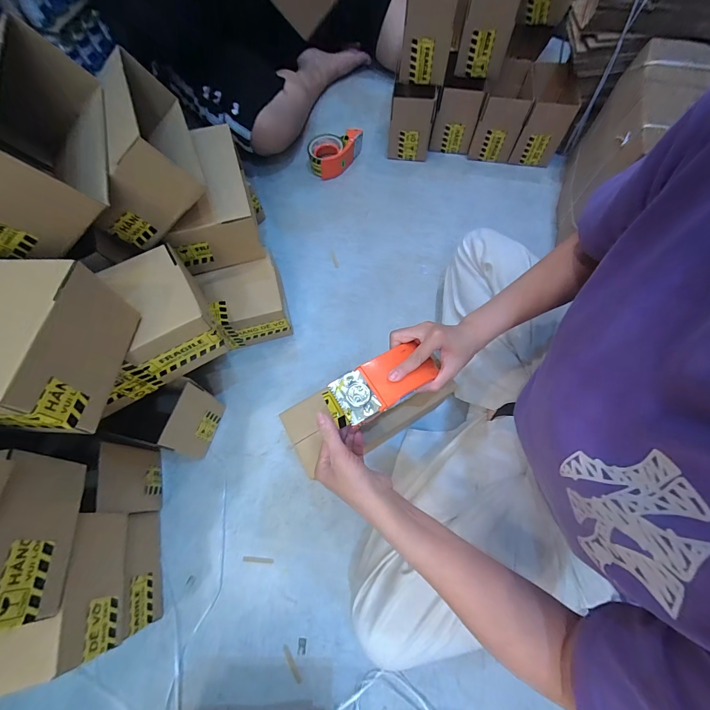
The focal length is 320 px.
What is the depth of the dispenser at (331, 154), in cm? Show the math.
Edge pixels: (307, 148), (361, 148)
True span ≈ 13.9 cm
Span in the image = 361 − 307 = 54 px
Depth = focal length × true span ÷ span in the image = 320 × 13.9 ÷ 54 = 82.4 cm
